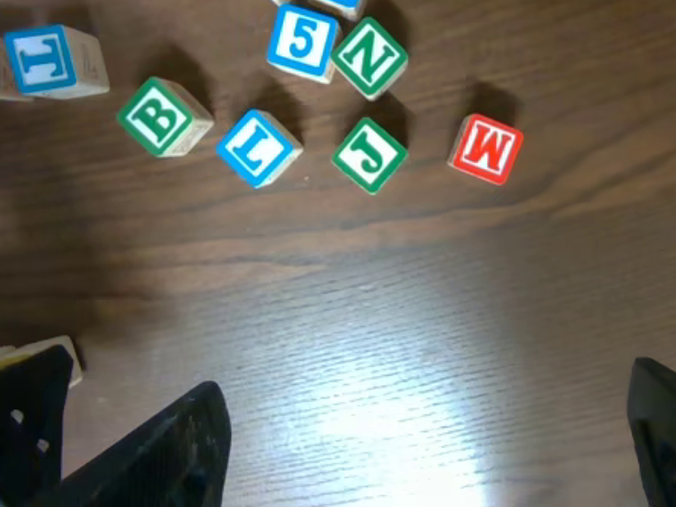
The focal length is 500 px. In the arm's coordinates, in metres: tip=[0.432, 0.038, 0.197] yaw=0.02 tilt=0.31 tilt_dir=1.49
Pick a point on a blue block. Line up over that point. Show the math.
Blue block: pixel (259, 148)
Spot straight below the gripper: (403, 246)
Gap right in the image ≈ -0.076 m
Gap up in the image ≈ 0.058 m
Image right, in the arm's axes = (cos(yaw), sin(yaw)) = (cos(0.02), sin(0.02)) = (1.000, 0.020)
Image up, in the arm's axes = (-sin(yaw), cos(yaw)) = (-0.020, 1.000)
Move = gap right × image right + gap up × image up = -0.076 × (1.000, 0.020) + 0.058 × (-0.020, 1.000) = (-0.077, 0.056) m
New position = tip + move = (0.432, 0.038) + (-0.077, 0.056) = (0.355, 0.094) m
Length of the move = √((-0.077)² + 0.056²) = 0.095 m
Lined up already (within 0.02 m)? 0.095 ≥ 0.02, so no
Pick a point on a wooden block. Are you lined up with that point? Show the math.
Wooden block: pixel (489, 140)
Spot straight below the gripper: (403, 246)
Gap right in the image ≈ 0.044 m
Gap up in the image ≈ 0.061 m
Image right, in the arm's axes = (cos(yaw), sin(yaw)) = (cos(0.02), sin(0.02)) = (1.000, 0.020)
Image up, in the arm's axes = (-sin(yaw), cos(yaw)) = (-0.020, 1.000)
Move = gap right × image right + gap up × image up = 0.044 × (1.000, 0.020) + 0.061 × (-0.020, 1.000) = (0.043, 0.062) m
New position = tip + move = (0.432, 0.038) + (0.043, 0.062) = (0.475, 0.100) m
Length of the move = √(0.043² + 0.062²) = 0.075 m
Lined up (within 0.02 m)? 0.075 ≥ 0.02, so no
